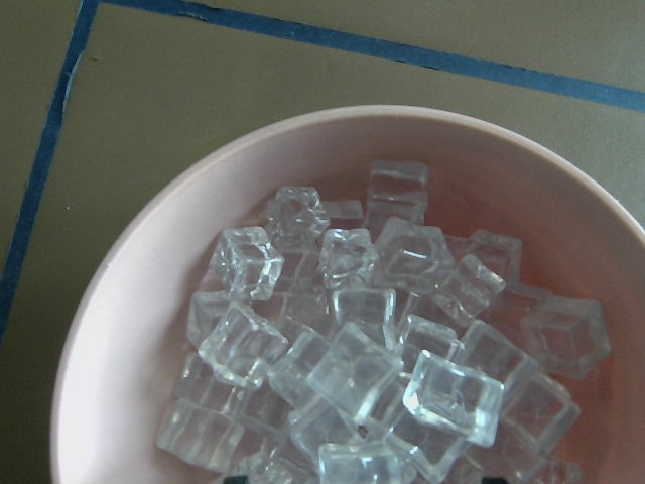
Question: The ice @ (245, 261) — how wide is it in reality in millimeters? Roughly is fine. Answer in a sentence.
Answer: The physical width of the ice @ (245, 261) comes out to 31 millimetres.

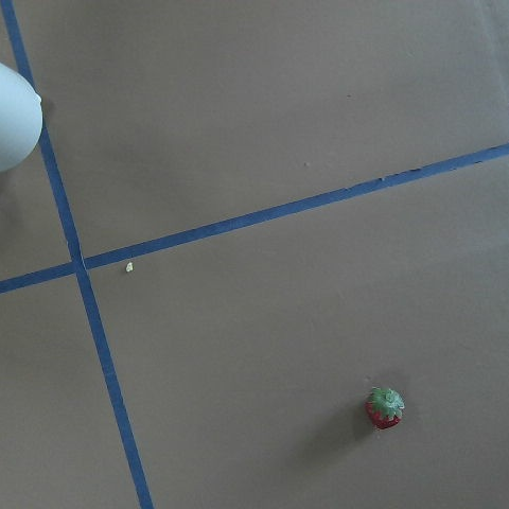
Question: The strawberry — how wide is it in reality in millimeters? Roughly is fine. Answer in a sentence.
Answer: The physical width of the strawberry comes out to 29 millimetres.

